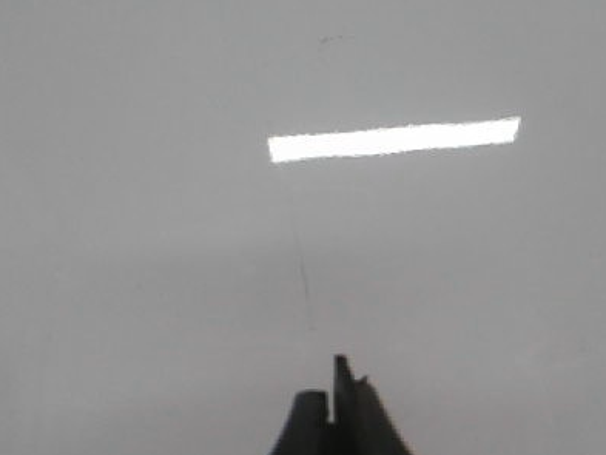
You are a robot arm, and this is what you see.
6 in: is point (x=31, y=424) farther than that from the camera? Return a boolean. true
Tell me the distance from the viewpoint to point (x=207, y=233). Estimated at 12.1 in.
camera to point (x=34, y=292) distance pls I'd estimate 12.3 in.
distance point (x=514, y=175) and point (x=47, y=310) About 7.7 in, straight-line.
Estimate the camera's range to point (x=47, y=310). Roughly 12.2 in.
How far from the camera would you say point (x=514, y=175) is? It's about 11.9 in away.
